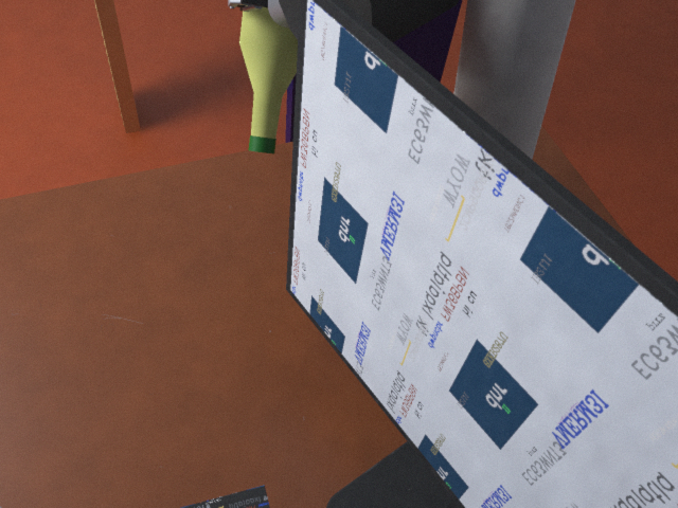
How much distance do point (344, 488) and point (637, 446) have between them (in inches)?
15.73

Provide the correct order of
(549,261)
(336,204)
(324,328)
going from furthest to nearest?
(324,328) > (336,204) > (549,261)

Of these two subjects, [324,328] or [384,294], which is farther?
[324,328]

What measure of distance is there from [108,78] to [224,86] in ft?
1.240

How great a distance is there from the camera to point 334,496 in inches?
26.87

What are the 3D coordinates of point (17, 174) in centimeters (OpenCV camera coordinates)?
(-92.4, -23.0, 184.3)

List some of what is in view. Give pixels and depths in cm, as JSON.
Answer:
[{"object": "bottle", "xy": [267, 73], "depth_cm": 70.1}]

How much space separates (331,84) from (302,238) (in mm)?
190

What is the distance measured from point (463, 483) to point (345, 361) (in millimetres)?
162

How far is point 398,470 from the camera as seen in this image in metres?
0.706

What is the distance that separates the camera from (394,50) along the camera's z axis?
370 mm

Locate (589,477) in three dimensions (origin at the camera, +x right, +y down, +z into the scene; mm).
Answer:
(150, 135, 397)

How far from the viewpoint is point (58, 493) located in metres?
0.667

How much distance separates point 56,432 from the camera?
2.308ft

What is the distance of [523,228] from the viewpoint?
344 millimetres

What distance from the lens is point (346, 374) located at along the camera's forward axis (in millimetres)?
778

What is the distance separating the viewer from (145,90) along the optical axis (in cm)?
209.9

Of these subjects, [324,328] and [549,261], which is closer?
[549,261]
